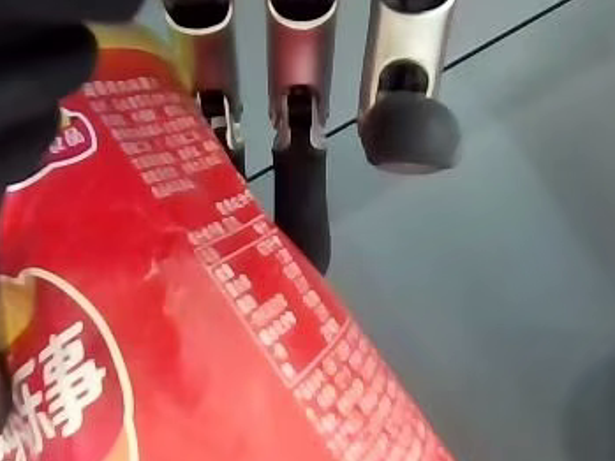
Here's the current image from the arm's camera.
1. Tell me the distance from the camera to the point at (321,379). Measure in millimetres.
~92 mm
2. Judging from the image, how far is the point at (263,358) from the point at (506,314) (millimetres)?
~203 mm
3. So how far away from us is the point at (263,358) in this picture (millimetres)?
~88 mm
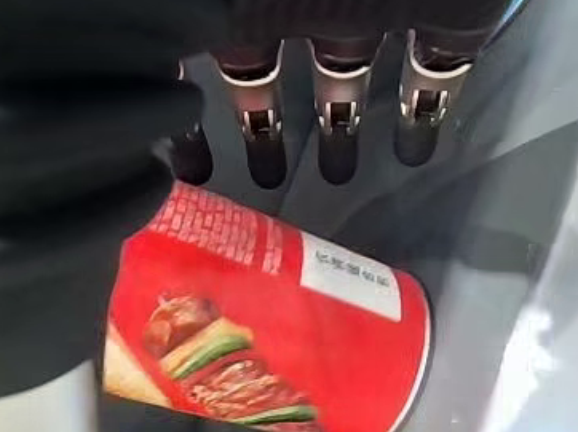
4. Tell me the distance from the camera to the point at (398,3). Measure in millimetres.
~86 mm
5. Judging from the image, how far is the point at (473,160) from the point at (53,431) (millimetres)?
~154 mm
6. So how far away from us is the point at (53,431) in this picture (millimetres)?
~62 mm
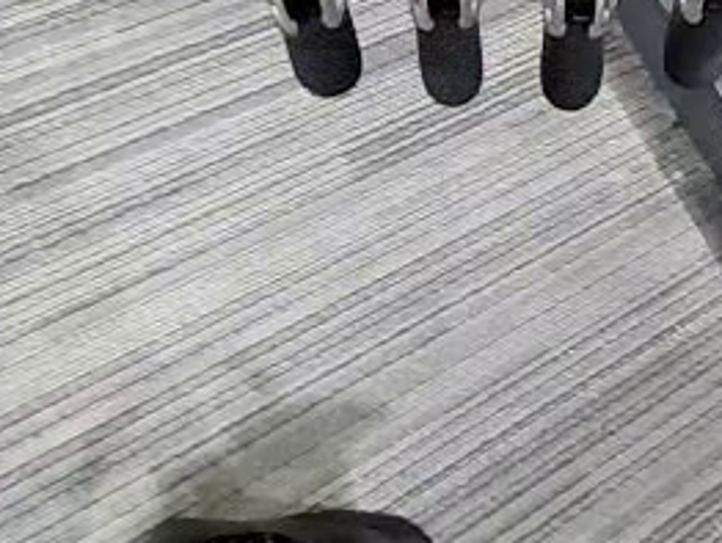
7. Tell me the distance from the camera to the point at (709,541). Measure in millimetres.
~616 mm
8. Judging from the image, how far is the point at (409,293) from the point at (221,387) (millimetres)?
~141 mm
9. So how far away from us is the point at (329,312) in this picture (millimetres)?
~637 mm
